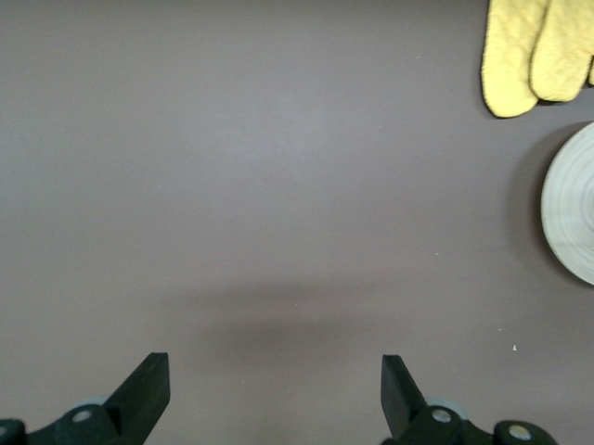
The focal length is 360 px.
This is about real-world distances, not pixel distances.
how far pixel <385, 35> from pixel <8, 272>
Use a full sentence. The segment joining pixel <385, 35> and pixel <8, 272> has a length of 72.2 cm.
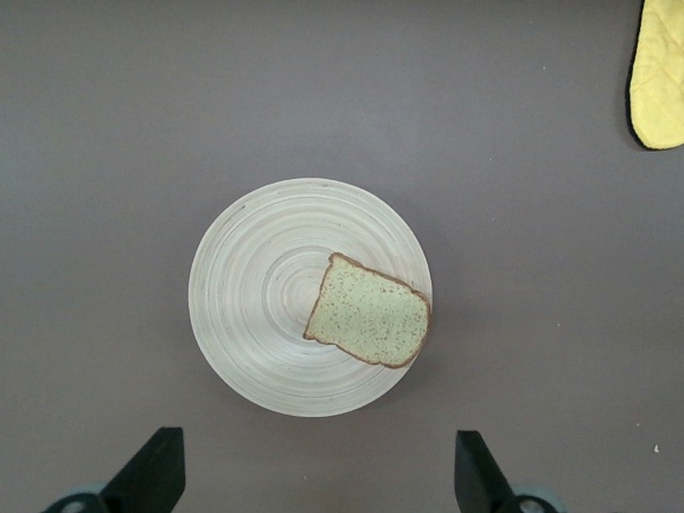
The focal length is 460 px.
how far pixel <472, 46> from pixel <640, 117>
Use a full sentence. The segment joining pixel <472, 46> and pixel <640, 117> has a length of 22.4 cm.
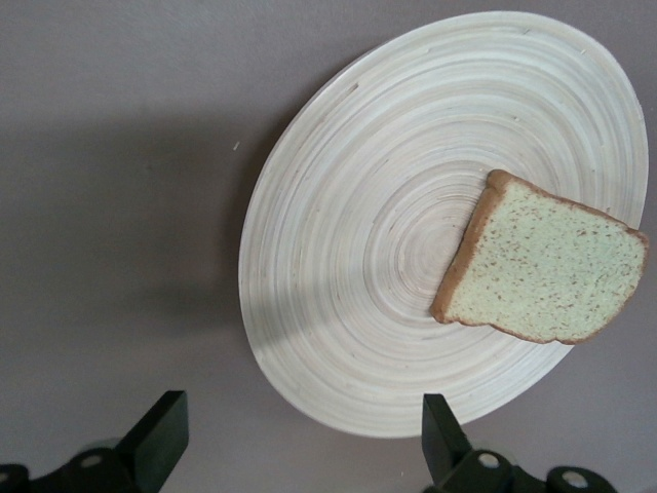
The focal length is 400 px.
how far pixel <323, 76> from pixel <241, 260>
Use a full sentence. The segment joining pixel <323, 76> and pixel <241, 260> has a length of 11.5 cm.
